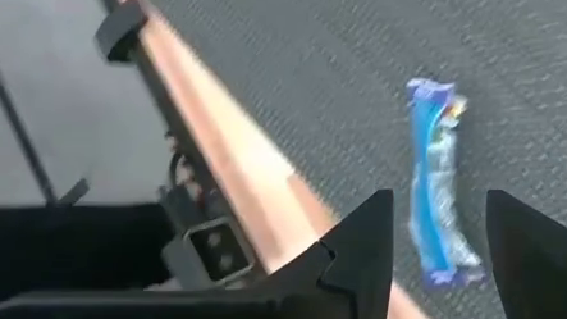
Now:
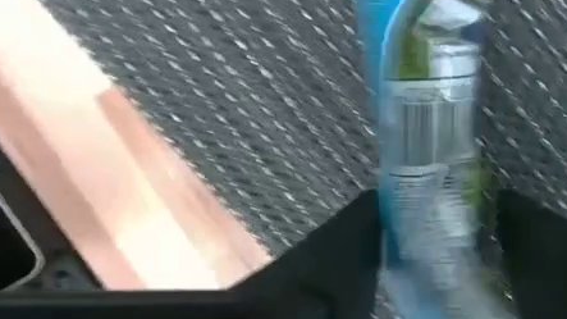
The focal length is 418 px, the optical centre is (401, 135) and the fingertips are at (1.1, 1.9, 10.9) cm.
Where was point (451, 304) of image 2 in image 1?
[447, 230]
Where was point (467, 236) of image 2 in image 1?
[452, 203]
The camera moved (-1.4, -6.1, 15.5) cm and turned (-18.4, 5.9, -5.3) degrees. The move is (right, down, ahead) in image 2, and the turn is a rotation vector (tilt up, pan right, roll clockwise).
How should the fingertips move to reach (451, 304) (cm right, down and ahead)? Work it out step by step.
Same point in image 1: (447, 230)
Lens distortion: small
Corrected for the turn = (447, 230) rotated by (18.4, -5.9, 5.3) degrees = (400, 96)
Parallax in y = 96 - 304 = -208 px
Pixels from centre = 96 - 135 = -39 px
Depth = (focal length * move down - pixels from centre * move ahead) / parallax = (418 * (-6.1) - (-39) * 15.5) / (-208) = (-2549.8 - (-604.5)) / (-208) = -1945.3 / (-208) = 9.4 cm
Right of the camera = (x - centre x) * depth / focal length = (451 - 401) * 9.4 / 418 = 1.1 cm
Down from the camera = (y - centre y) * depth / focal length = (304 - 135) * 9.4 / 418 = 3.8 cm
Offset = (right, down, depth) - fingertips = (1.1, 3.8, 9.4) - (1.1, 1.9, 10.9) = (0.0, 1.9, -1.5) cm
Is that point where the fingertips would close? maybe
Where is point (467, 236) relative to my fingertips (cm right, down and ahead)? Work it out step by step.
Same point in image 1: (452, 203)
Lens distortion: small
Corrected for the turn = (452, 203) rotated by (18.4, -5.9, 5.3) degrees = (408, 70)
Parallax in y = 70 - 236 = -166 px
Pixels from centre = 70 - 135 = -65 px
Depth = (focal length * move down - pixels from centre * move ahead) / parallax = (418 * (-6.1) - (-65) * 15.5) / (-166) = (-2549.8 - (-1007.5)) / (-166) = -1542.3 / (-166) = 9.3 cm
Right of the camera = (x - centre x) * depth / focal length = (467 - 401) * 9.3 / 418 = 1.5 cm
Down from the camera = (y - centre y) * depth / focal length = (236 - 135) * 9.3 / 418 = 2.2 cm
Offset = (right, down, depth) - fingertips = (1.5, 2.2, 9.3) - (1.1, 1.9, 10.9) = (0.4, 0.3, -1.6) cm
Is that point where the fingertips would close? yes
